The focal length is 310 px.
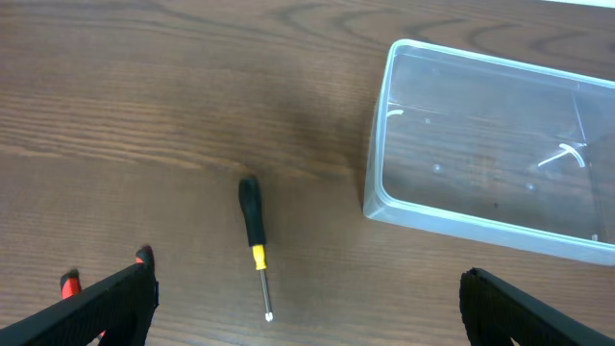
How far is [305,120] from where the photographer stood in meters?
0.40

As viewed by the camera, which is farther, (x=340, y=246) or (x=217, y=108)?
(x=217, y=108)

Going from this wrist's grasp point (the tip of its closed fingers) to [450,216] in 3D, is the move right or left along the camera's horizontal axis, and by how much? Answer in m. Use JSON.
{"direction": "right", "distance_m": 0.118}

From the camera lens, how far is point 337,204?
358 millimetres

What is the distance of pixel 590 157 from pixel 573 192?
62mm

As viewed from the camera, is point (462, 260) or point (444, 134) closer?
point (462, 260)

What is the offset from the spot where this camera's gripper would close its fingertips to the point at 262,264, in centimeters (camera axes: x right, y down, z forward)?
(-4.7, 5.9, 22.3)

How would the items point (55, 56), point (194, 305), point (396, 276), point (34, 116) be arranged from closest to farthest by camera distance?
point (194, 305) < point (396, 276) < point (34, 116) < point (55, 56)

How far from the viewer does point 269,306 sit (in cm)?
31.2

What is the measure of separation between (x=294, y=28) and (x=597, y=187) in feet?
1.48

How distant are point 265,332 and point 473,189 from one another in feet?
0.93

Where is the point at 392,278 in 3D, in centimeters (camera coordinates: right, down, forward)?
(8.9, 11.2, 33.2)

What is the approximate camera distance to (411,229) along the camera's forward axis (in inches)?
13.92

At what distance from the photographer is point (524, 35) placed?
48.3 centimetres

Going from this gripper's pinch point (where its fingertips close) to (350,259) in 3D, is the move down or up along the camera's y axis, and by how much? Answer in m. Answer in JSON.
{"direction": "down", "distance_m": 0.058}

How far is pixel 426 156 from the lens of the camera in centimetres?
38.6

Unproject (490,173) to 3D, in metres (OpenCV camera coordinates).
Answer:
(0.225, 0.000, 0.385)

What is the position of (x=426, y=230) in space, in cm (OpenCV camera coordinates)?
(12.8, 6.2, 34.2)

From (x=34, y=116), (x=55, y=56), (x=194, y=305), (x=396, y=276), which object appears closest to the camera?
(x=194, y=305)

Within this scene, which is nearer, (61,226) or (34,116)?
(61,226)

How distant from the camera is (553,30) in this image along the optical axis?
0.49m

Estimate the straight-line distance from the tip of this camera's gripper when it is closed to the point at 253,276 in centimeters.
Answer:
24.5

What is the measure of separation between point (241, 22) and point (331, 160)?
24.7 cm

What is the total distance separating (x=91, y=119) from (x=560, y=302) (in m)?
0.58

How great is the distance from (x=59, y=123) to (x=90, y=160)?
2.62 inches

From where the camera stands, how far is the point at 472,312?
0.291 feet

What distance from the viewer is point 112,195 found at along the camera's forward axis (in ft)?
1.12
